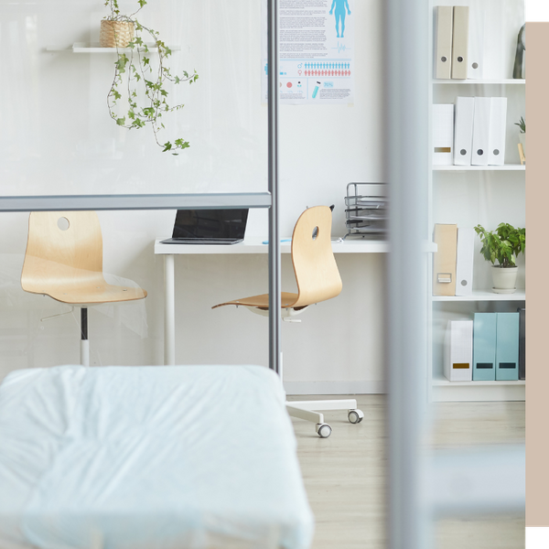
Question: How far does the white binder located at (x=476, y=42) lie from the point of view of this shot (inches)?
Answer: about 177.1 in

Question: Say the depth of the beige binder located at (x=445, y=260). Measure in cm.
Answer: about 442.2 cm

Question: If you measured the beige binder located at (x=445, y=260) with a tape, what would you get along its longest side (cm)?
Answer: about 30.5 cm

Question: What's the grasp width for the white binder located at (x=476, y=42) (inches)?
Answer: about 2.6 in

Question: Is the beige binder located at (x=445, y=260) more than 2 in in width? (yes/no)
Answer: yes

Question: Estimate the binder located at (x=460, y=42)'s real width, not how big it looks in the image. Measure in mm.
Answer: about 68 mm

